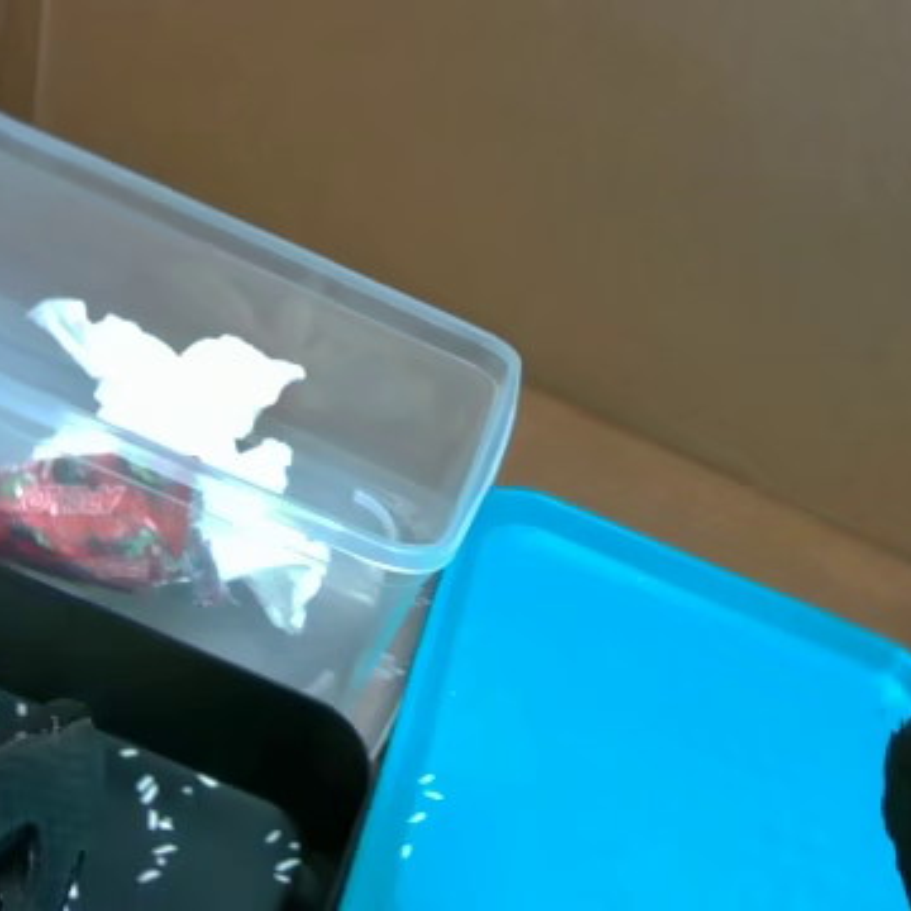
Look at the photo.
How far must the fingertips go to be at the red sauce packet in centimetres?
19.7 centimeters
